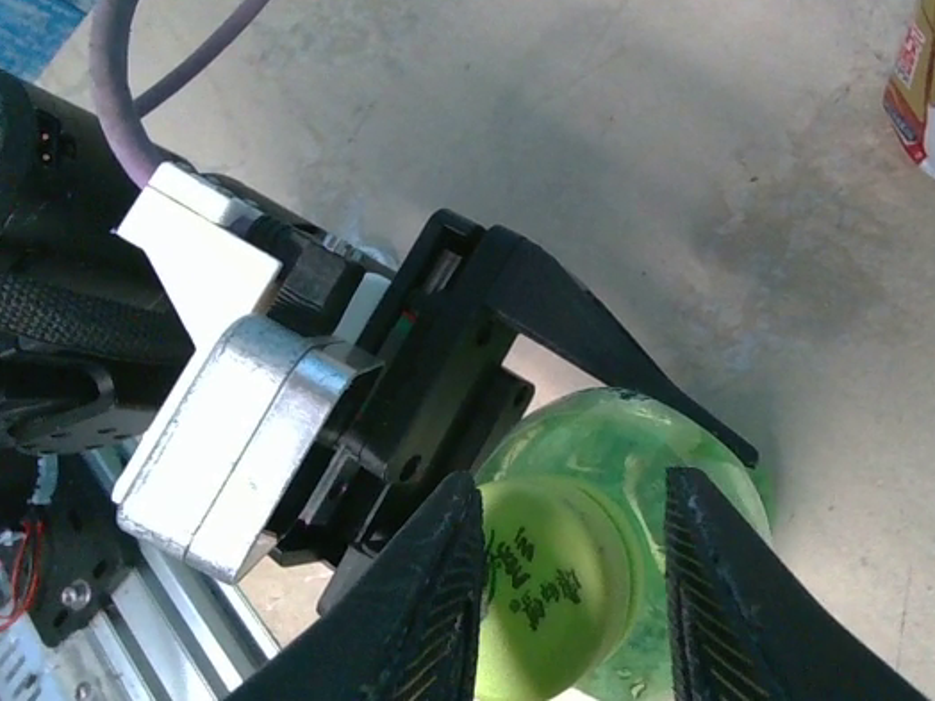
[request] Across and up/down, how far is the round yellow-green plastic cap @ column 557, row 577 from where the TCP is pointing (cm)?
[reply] left: 0.3, down: 1.0
